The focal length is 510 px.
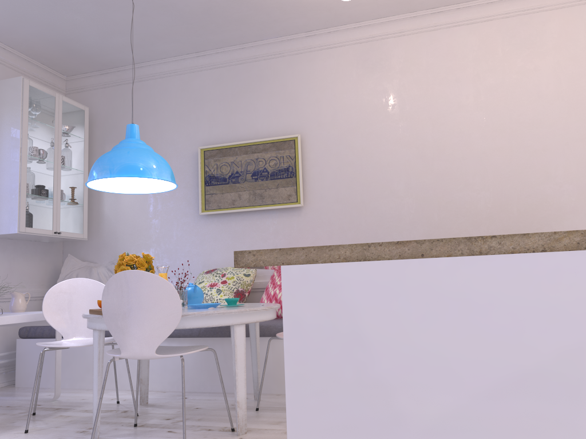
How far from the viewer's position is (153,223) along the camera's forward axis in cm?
477

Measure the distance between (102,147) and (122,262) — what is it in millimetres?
2519

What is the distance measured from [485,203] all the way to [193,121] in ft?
8.84

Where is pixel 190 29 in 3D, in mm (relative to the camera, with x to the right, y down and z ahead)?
(-870, -1620, 4320)

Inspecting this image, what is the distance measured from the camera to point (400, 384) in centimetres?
120

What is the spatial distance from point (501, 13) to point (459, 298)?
142 inches

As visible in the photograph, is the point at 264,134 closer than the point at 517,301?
No

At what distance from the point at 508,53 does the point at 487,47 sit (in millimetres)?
170

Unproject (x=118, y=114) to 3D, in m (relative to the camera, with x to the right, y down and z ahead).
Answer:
(-1.73, -1.04, 5.03)

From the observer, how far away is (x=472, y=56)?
13.4ft

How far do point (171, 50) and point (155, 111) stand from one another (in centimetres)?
60

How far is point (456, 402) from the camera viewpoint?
3.79 feet

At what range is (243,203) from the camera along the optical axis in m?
4.46

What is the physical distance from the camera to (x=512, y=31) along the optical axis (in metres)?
4.01

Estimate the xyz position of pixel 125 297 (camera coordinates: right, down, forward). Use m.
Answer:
(-0.79, 0.37, 2.38)

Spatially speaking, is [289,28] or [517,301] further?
[289,28]

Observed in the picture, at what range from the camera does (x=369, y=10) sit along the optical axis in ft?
13.6

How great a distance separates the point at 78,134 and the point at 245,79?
1674 millimetres

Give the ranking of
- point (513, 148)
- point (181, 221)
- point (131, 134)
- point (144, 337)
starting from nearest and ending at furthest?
point (144, 337), point (131, 134), point (513, 148), point (181, 221)

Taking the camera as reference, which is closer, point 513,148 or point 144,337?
point 144,337

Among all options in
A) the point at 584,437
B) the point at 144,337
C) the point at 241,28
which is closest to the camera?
the point at 584,437

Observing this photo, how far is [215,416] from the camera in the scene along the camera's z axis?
9.65 feet

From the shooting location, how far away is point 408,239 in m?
4.07
